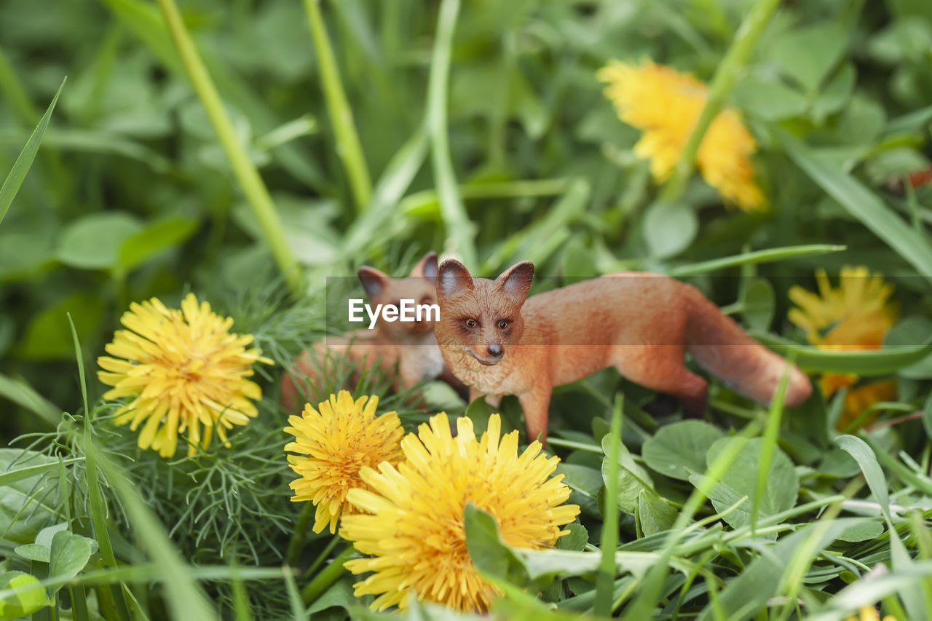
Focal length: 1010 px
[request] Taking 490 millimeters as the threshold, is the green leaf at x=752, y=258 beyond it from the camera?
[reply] no
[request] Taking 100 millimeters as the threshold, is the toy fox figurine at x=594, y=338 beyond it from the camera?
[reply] yes
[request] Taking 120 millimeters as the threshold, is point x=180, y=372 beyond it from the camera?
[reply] yes
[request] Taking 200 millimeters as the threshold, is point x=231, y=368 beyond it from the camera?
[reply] yes
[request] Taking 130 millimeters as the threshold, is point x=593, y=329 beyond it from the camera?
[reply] yes
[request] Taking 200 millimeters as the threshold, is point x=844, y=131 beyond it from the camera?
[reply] yes
